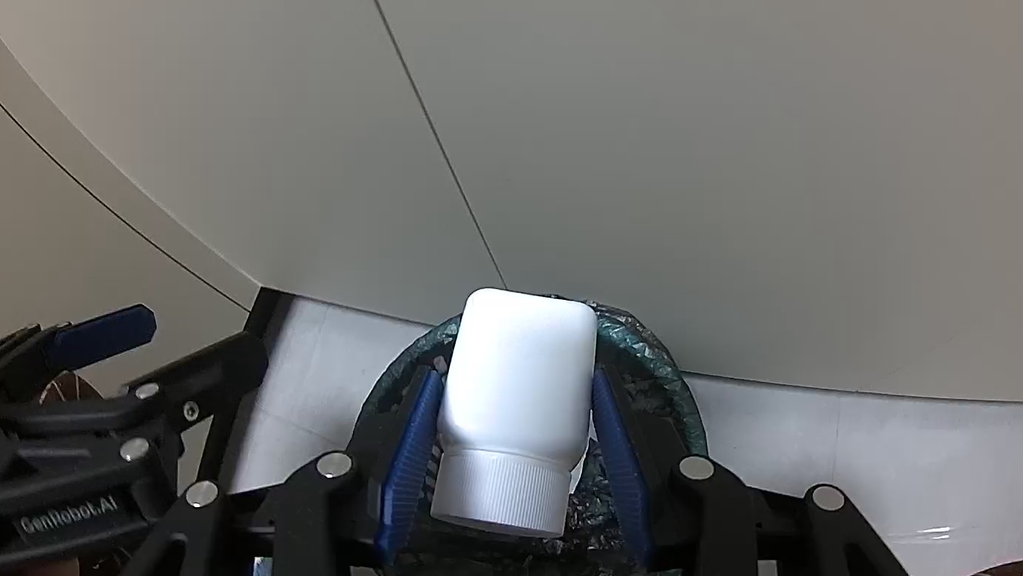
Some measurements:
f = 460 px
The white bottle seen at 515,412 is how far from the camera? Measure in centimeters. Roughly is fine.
11 centimeters.
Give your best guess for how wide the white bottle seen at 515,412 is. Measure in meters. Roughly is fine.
0.04 meters.
